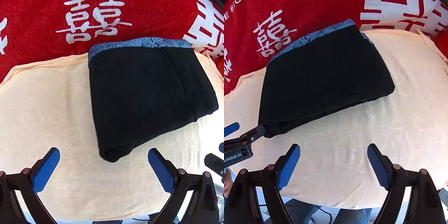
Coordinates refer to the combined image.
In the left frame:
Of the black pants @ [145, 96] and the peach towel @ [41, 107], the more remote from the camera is the peach towel.
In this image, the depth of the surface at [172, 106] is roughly 155 mm.
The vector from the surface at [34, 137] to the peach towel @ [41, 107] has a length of 79 mm.
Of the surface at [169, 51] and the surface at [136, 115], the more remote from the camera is the surface at [169, 51].
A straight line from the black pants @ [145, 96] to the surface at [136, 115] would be 34 mm long.
